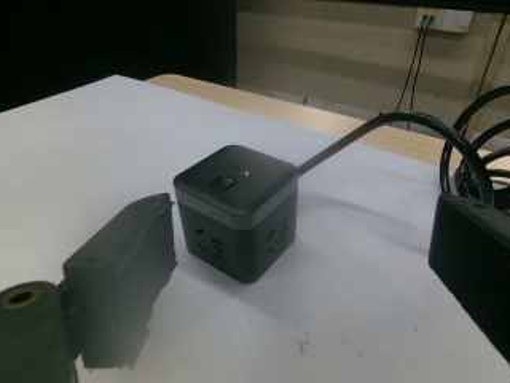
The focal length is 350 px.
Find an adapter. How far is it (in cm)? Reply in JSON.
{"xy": [236, 189], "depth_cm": 19.8}
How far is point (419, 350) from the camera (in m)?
0.179
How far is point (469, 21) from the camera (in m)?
1.144
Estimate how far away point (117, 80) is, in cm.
52.9
